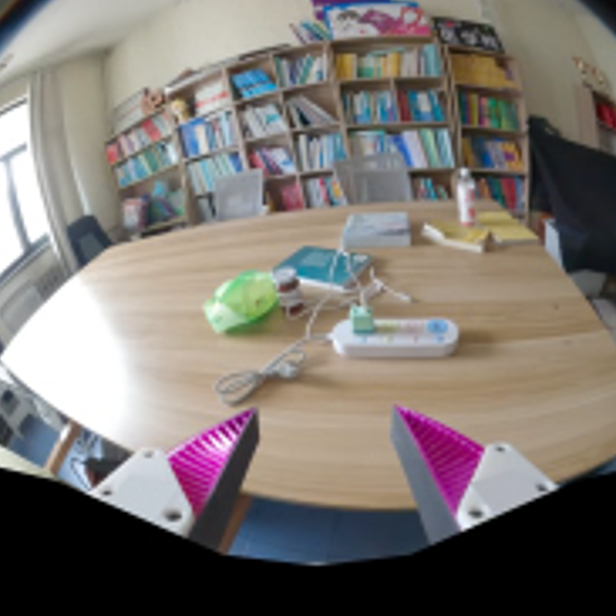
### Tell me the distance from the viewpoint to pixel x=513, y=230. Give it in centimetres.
About 79.3cm

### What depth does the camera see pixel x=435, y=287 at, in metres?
About 0.649m

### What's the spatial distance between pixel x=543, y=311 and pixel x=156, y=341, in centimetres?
About 93.1cm

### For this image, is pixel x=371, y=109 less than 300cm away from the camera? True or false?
True

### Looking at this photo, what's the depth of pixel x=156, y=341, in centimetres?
About 68.1cm

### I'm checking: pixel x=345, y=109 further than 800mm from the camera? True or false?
True

